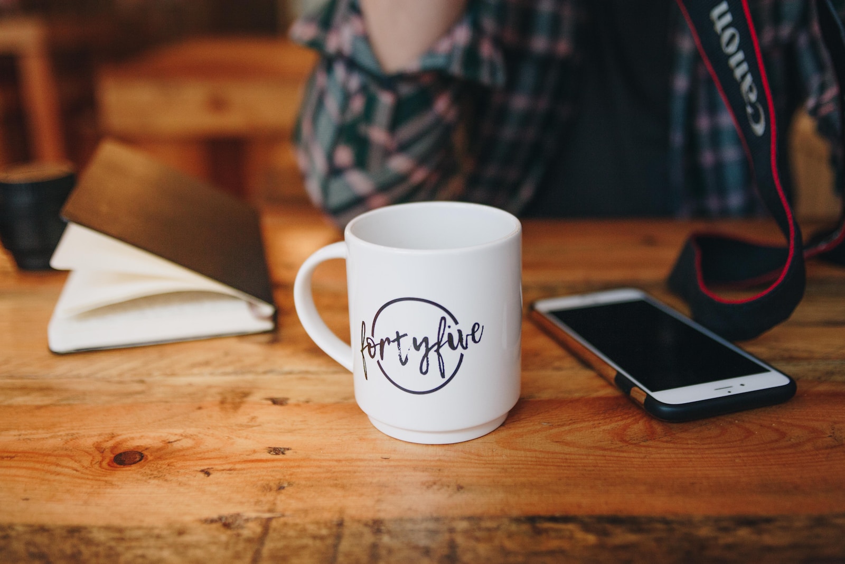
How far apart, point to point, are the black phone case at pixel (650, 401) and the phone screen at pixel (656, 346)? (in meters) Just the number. 0.060
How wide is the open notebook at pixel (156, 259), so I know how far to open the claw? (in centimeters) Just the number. 12.3
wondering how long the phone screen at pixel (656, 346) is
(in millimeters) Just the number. 119
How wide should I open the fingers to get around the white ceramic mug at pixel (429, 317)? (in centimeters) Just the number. 9.3
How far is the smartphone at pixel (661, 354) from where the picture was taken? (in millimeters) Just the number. 449
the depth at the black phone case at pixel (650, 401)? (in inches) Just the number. 16.0
